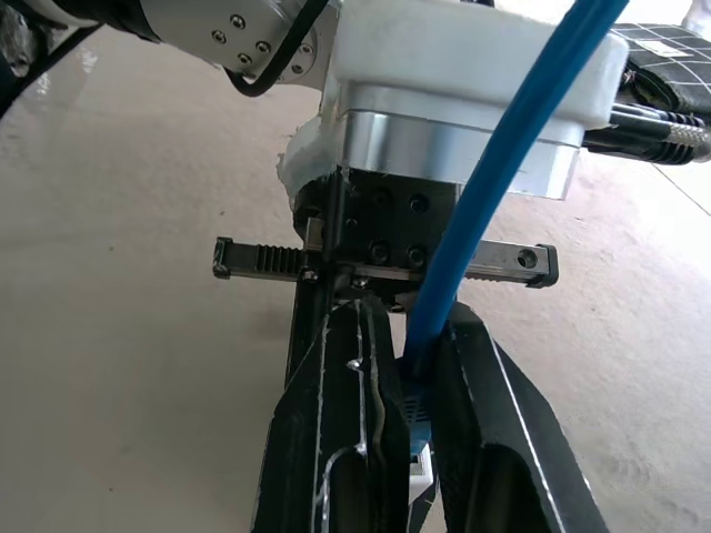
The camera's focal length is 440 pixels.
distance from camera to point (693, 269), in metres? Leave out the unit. 0.205
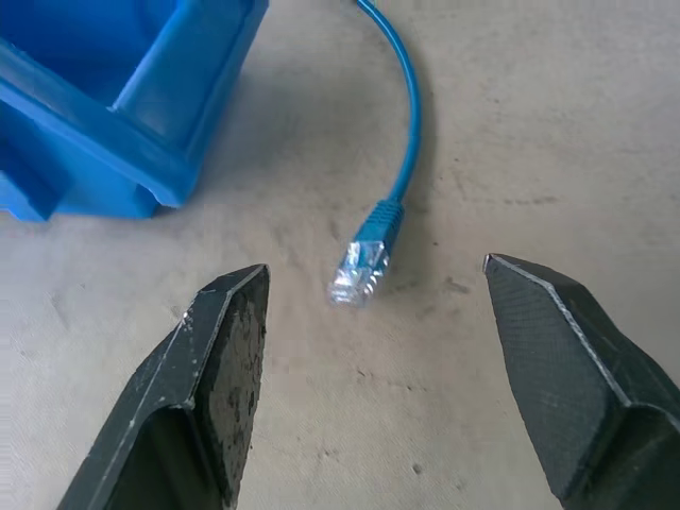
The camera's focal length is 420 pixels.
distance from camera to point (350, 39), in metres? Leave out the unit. 0.208
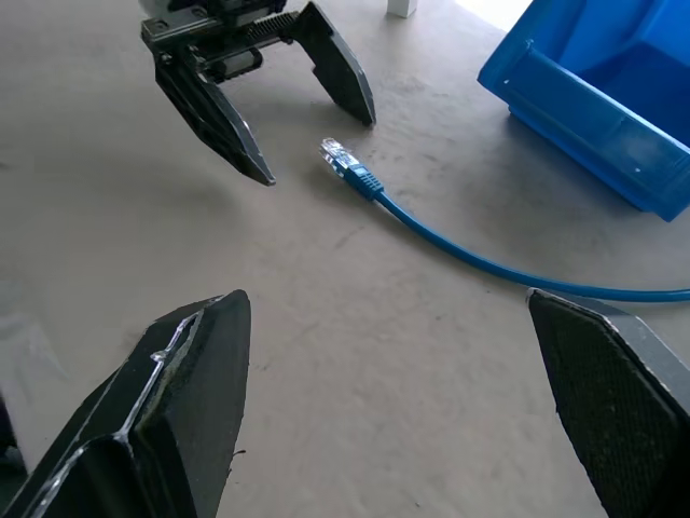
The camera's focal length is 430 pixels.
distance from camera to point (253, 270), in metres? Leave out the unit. 0.191
